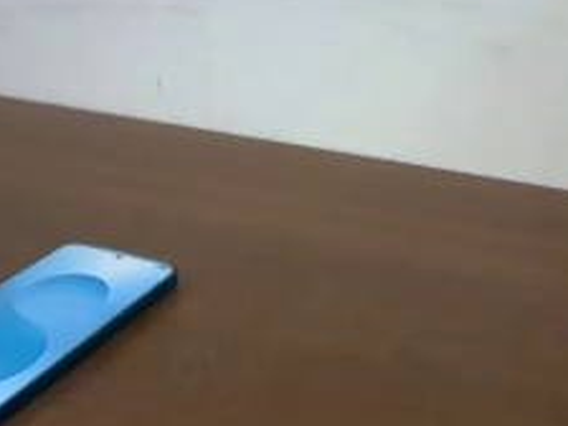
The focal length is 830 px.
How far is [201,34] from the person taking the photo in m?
0.669

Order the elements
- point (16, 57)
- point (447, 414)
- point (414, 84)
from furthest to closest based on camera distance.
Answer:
point (16, 57) > point (414, 84) > point (447, 414)

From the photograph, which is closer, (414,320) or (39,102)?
(414,320)

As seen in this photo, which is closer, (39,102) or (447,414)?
(447,414)

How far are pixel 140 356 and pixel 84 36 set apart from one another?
0.363m

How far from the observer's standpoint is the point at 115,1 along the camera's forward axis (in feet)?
2.251

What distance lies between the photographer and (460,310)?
1.495ft

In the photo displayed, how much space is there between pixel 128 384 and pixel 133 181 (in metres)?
0.235

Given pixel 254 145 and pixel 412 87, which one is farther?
pixel 254 145

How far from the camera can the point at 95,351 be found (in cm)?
42.9

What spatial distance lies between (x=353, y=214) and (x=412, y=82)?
0.400 ft

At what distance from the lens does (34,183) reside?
60.8 cm

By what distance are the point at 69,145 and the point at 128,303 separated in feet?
0.825

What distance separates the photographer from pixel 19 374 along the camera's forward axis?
1.313 ft

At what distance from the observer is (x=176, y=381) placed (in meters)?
0.404

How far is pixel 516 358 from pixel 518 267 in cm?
9.9

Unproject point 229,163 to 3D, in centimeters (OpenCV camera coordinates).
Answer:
(-3.6, -3.6, 63.9)

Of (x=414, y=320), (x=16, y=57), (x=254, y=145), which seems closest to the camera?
(x=414, y=320)

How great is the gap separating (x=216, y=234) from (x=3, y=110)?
282 mm

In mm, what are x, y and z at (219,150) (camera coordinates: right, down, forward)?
(-45, -47, 665)

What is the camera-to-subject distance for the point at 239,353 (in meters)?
0.424

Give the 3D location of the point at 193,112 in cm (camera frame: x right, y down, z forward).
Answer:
(-6.7, -8.0, 70.0)

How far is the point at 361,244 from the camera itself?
0.527 metres
